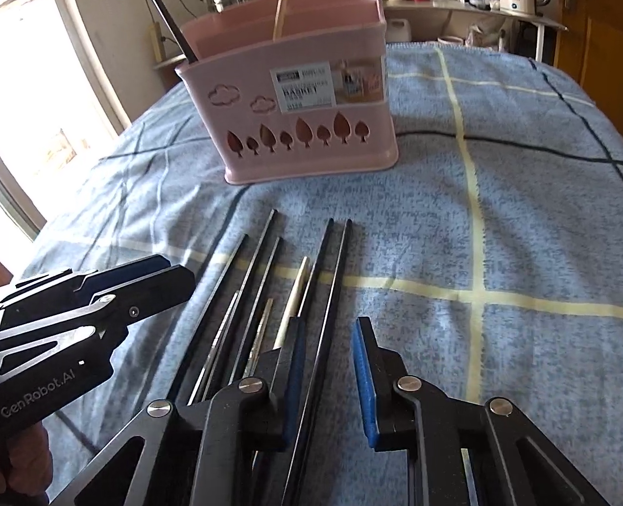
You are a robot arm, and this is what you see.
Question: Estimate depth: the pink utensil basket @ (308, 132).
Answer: 0.208 metres.

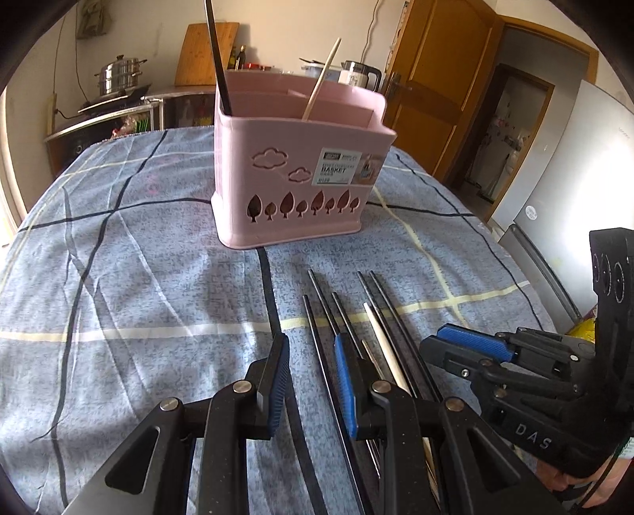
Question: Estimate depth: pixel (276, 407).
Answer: 0.078 metres.

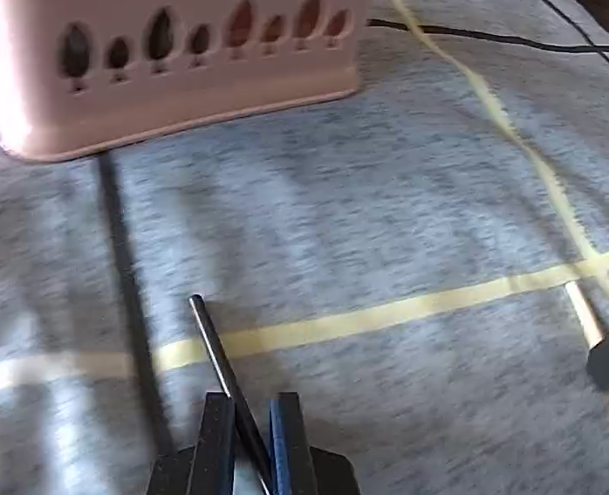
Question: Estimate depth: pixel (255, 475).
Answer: 0.119 metres.

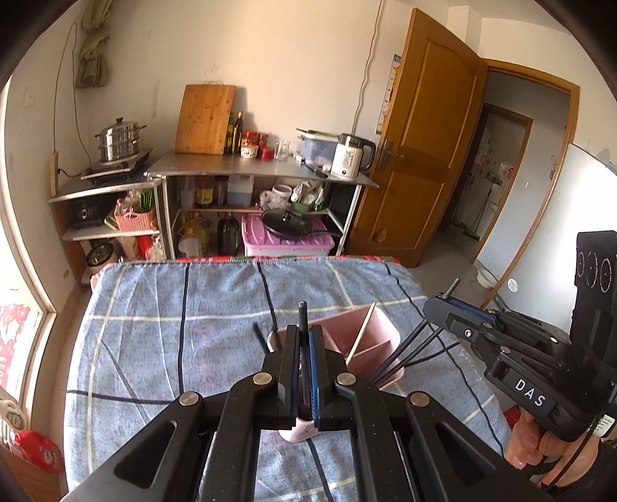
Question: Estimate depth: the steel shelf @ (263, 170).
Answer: 1.076 metres.

